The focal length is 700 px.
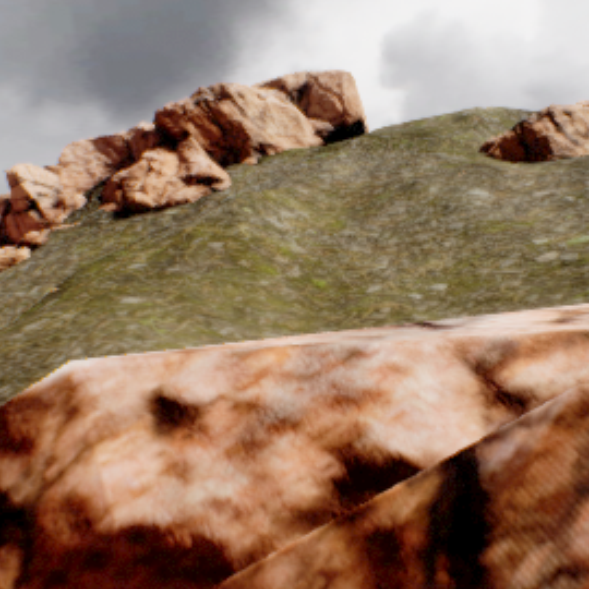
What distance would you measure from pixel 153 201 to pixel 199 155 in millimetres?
8639

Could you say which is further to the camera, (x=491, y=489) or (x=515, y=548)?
(x=491, y=489)

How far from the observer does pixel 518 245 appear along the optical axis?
3694 cm

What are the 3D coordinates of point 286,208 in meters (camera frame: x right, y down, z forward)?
(-0.29, -6.40, 52.66)

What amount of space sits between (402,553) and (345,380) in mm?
1461

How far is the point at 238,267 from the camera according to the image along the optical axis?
38748mm

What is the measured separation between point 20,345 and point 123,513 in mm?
26877

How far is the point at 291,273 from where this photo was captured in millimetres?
38496

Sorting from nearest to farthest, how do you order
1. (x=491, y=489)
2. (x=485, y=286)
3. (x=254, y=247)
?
(x=491, y=489)
(x=485, y=286)
(x=254, y=247)

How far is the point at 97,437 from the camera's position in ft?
15.7

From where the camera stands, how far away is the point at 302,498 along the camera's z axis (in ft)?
14.1

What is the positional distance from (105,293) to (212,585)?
1263 inches

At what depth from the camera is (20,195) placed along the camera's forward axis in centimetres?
8450

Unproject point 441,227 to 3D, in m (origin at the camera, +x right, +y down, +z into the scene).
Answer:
(9.65, -4.29, 44.20)

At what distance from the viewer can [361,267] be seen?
40203mm

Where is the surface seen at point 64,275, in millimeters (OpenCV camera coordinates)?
(-19224, -1581, 63786)

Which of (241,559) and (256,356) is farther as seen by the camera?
(256,356)

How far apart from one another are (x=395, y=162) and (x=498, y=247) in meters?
35.4

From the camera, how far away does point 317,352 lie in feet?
16.3

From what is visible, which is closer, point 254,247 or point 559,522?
point 559,522

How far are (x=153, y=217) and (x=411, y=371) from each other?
7209 cm

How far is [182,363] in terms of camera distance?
16.6 feet

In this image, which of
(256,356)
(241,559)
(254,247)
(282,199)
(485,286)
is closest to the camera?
(241,559)
